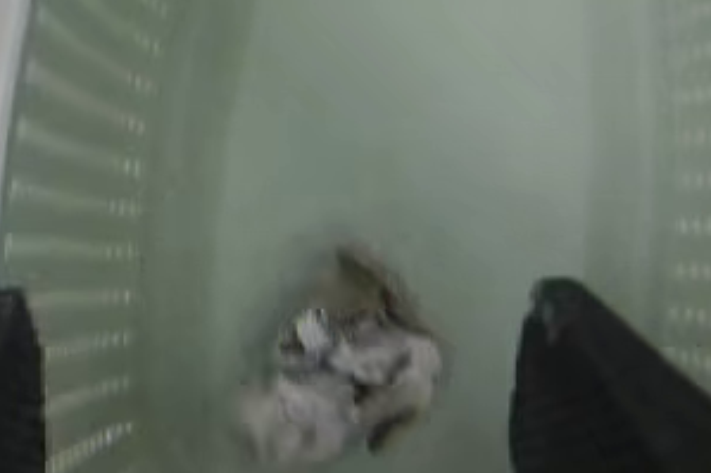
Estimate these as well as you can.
<question>Could you tell me the width of the crumpled paper ball near (338, 381)?
(1) 19 mm
(2) 37 mm
(3) 9 mm
(4) 5 mm</question>
<answer>(2) 37 mm</answer>
